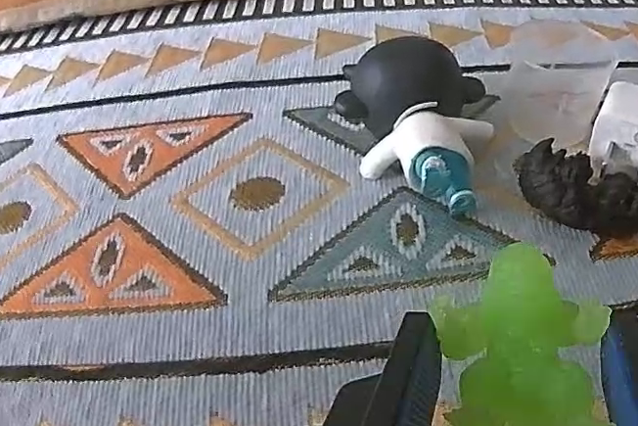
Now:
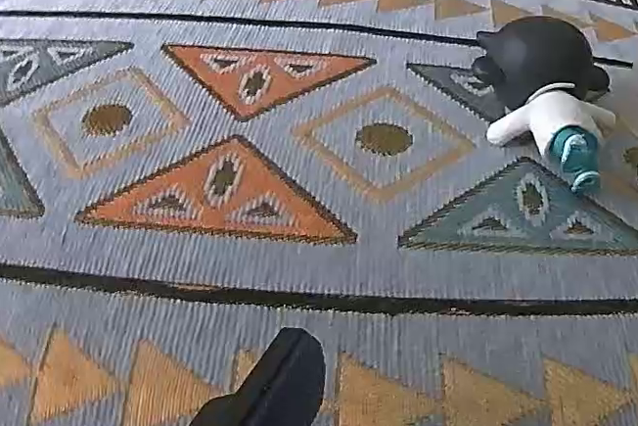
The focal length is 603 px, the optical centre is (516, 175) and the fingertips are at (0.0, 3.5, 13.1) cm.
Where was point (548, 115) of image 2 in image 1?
[410, 139]
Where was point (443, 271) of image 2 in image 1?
[312, 321]
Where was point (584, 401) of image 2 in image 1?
out of view
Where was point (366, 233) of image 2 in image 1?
[236, 292]
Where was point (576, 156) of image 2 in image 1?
[434, 178]
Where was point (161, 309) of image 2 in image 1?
[57, 391]
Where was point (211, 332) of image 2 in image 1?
[98, 408]
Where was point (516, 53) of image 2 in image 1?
[374, 81]
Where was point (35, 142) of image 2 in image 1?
out of view
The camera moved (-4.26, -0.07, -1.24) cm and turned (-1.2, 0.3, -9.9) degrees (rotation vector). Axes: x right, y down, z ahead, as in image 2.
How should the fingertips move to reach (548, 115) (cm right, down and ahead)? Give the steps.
In image 1: (410, 139)
Lens distortion: small
Without the rotation = (410, 139) rotated by (1.2, -0.3, 9.9) degrees = (415, 108)
Parallax in x = 415 - 548 = -133 px
Pixels from centre = 415 - 516 = -101 px
Depth = (focal length × move right - pixels from centre × move ahead) / parallax = (603 × (-4.26) - (-101) × (-1.24)) / (-133) = (-2568.78 - 125.24) / (-133) = -2694.02 / (-133) = 20.3 cm
Right of the camera = (x - centre x) × depth / focal length = (548 - 516) × 20.3 / 603 = 1.1 cm
Down from the camera = (y - centre y) × depth / focal length = (115 - 175) × 20.3 / 603 = -2.0 cm
Offset = (right, down, depth) - fingertips = (1.1, -2.0, 20.3) - (0.0, 3.5, 13.1) = (1.1, -5.5, 7.2) cm
Between the fingers? no
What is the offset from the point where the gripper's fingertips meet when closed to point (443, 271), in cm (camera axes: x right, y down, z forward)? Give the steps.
In image 1: (312, 321)
Lens distortion: too large to triangulate
Depth ≈ 17.0 cm
Right of the camera = (x - centre x) × depth / focal length = (443 - 516) × 17.0 / 603 = -2.1 cm
Down from the camera = (y - centre y) × depth / focal length = (271 - 175) × 17.0 / 603 = 2.7 cm
Offset = (right, down, depth) - fingertips = (-2.1, 2.7, 17.0) - (0.0, 3.5, 13.1) = (-2.1, -0.8, 3.9) cm
Between the fingers? no
